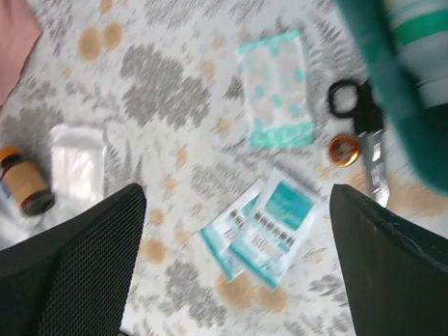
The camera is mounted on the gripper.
Does the kit @ column 406, row 146 lie on the left-hand or right-hand side of the gripper?
Right.
Does reaching the white bottle @ column 423, row 19 mean moving the hand left or right?
Right.
Along the approach vector, what's the offset from the TCP to the kit @ column 406, row 146 in mm? Roughly is fine.
46 mm.
What is the forward (approach-axis) distance from the jaw tips to the white bottle @ column 423, row 19 in mm? Roughly is fine.
149 mm.
